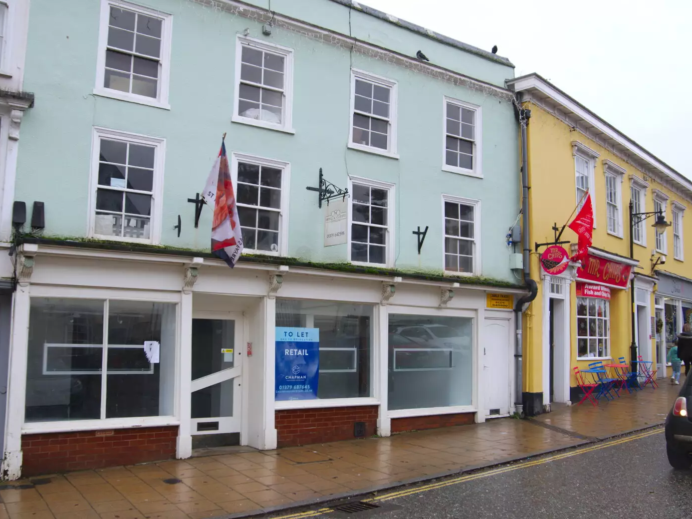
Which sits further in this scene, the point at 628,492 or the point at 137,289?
the point at 137,289

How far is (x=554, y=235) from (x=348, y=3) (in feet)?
24.4

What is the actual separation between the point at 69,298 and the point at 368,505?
204 inches

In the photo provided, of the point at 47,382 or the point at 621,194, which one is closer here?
the point at 47,382

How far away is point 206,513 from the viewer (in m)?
7.28

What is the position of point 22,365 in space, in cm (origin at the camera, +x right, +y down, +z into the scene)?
(-442, 145, 877)

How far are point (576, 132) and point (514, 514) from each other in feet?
41.1

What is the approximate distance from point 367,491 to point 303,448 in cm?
291

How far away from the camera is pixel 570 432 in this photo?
1254 cm

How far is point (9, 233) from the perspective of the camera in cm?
887

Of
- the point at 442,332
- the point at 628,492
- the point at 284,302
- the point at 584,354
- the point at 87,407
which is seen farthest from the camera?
the point at 584,354

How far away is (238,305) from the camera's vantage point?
11371mm

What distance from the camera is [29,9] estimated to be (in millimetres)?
9379

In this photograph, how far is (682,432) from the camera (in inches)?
342

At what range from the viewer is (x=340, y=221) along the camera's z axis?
1100cm

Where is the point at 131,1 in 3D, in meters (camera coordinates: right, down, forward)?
(-3.42, -4.12, 10.27)

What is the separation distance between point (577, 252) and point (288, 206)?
7.78 meters

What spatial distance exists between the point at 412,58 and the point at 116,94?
6.34 meters

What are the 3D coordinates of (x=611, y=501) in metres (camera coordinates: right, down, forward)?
(3.07, 2.81, 7.57)

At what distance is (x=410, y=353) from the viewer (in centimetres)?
1327

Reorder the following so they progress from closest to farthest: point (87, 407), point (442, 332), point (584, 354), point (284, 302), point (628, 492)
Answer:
point (628, 492), point (87, 407), point (284, 302), point (442, 332), point (584, 354)

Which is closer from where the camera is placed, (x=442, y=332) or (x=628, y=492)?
(x=628, y=492)

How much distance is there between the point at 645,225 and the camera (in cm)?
2134
